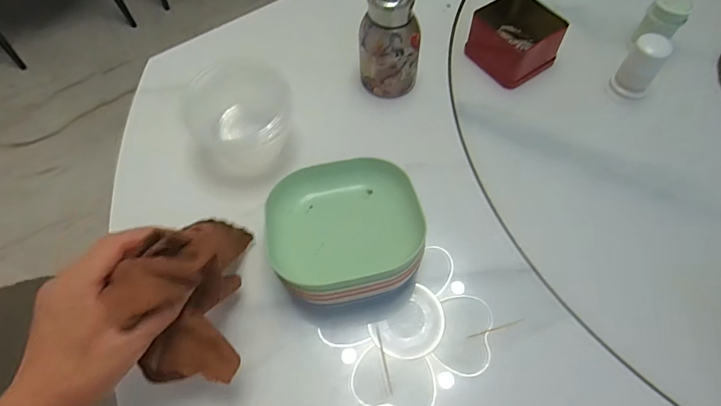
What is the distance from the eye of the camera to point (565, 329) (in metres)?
0.400

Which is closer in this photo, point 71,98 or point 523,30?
point 523,30

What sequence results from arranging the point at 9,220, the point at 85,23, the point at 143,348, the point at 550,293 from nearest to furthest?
the point at 143,348
the point at 550,293
the point at 9,220
the point at 85,23

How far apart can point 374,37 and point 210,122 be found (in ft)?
0.670

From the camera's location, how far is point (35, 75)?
4.845 ft

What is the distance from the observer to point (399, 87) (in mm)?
524

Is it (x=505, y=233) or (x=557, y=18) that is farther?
(x=557, y=18)

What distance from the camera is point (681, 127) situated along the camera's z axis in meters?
0.527

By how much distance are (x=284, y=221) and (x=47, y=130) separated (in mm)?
1313

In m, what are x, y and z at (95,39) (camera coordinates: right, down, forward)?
(-0.890, -0.554, 1.520)

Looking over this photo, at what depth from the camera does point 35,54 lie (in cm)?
153.1

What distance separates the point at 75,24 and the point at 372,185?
162.9cm

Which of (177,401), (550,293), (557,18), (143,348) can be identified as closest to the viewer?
(143,348)

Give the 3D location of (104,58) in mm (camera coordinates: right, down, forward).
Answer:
(-850, -483, 1498)

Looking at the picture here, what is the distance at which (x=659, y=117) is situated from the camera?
53.7 centimetres

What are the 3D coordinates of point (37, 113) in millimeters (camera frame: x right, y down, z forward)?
(-981, -275, 1383)

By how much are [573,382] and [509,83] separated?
35.5 cm

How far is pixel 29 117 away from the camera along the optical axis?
1378mm

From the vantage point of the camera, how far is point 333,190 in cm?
44.4

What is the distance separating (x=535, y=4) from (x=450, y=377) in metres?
0.469

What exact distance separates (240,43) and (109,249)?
0.390m

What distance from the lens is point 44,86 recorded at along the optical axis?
1451mm

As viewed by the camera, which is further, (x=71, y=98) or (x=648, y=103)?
(x=71, y=98)
